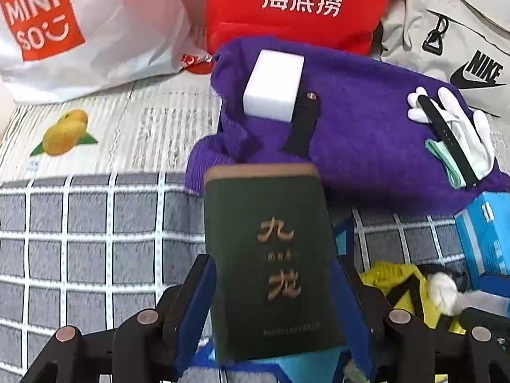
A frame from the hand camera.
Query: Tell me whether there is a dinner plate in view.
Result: No, there is no dinner plate in view.
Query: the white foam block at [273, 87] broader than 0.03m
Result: yep
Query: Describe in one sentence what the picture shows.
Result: A black and blue gripper is around a dark green box with gold Chinese characters, above a checkered cloth with a purple fabric, a white block, gloves and several bags nearby.
